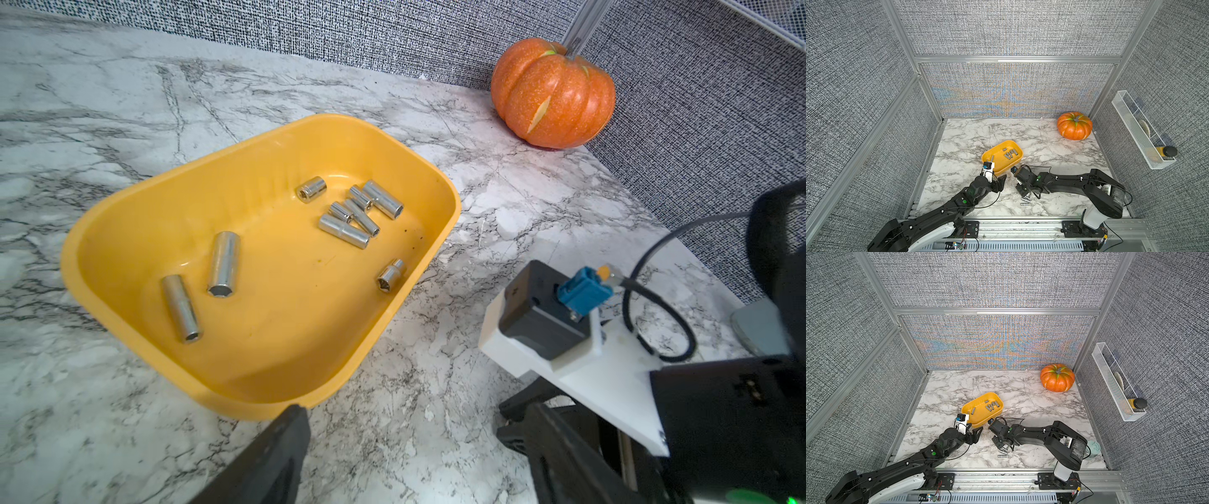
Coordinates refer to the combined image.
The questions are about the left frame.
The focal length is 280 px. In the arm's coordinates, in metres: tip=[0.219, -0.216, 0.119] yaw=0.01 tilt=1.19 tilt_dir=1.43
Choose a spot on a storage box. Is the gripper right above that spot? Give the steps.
Storage box: pixel (174, 205)
Spot straight below the gripper: (353, 456)
Error right in the picture ~ -0.137 m
Error up in the picture ~ 0.115 m
Picture right, in the arm's axes = (cos(yaw), sin(yaw)) = (cos(0.01), sin(0.01)) = (1.000, 0.010)
Picture up, in the arm's axes = (-sin(yaw), cos(yaw)) = (-0.010, 1.000)
Move = error right * picture right + error up * picture up = -0.137 * (1.000, 0.010) + 0.115 * (-0.010, 1.000) = (-0.138, 0.114) m
Goal = tip + move = (0.219, -0.216) + (-0.138, 0.114) = (0.081, -0.102) m
Length of the move = sqrt((-0.138)**2 + 0.114**2) = 0.179 m
Lined up (within 0.02 m)? 0.179 >= 0.02, so no
